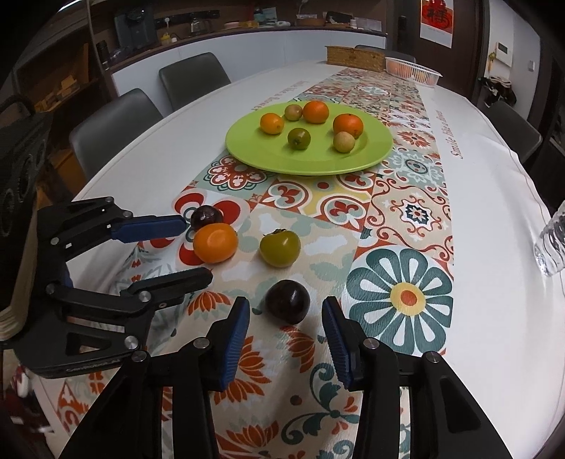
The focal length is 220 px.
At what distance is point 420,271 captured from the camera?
0.494 ft

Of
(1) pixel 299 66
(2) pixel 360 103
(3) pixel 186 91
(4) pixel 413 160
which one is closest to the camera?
(4) pixel 413 160

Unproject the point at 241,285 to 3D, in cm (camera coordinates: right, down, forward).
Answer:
(-3.3, 3.1, 15.7)

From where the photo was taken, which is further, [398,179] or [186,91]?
[186,91]

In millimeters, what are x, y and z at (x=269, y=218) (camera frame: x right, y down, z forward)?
(-15, -22, 193)

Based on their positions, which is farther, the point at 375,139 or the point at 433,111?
the point at 433,111

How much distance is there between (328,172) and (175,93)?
989 mm

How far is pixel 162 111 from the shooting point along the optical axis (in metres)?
0.776

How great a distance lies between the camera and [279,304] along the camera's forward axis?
12.6 centimetres

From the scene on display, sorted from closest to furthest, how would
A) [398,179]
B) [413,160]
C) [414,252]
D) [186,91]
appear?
[414,252] < [398,179] < [413,160] < [186,91]

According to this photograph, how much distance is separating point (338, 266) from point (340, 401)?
0.097m

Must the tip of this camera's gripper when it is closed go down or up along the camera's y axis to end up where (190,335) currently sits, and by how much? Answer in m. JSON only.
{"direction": "down", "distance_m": 0.030}

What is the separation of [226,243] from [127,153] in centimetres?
38.9

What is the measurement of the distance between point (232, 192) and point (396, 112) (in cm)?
37.8

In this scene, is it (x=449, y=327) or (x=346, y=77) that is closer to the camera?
(x=449, y=327)

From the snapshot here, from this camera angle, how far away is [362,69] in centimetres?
66.5

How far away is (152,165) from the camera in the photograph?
0.915ft

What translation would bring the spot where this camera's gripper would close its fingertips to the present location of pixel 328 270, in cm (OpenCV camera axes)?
(3.0, -1.6, 2.9)

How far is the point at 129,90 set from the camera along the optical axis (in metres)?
0.573

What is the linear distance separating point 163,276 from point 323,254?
0.377ft

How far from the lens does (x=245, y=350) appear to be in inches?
5.07

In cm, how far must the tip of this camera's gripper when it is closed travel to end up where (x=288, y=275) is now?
3.2

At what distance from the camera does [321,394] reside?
10.9 cm

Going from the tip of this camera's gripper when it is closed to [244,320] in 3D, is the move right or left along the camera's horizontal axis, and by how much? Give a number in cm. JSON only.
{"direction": "left", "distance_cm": 2.2}

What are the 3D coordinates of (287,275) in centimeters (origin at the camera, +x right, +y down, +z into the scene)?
(0.1, 2.4, 15.9)

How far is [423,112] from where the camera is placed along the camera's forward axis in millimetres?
360

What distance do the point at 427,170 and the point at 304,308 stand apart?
0.234 metres
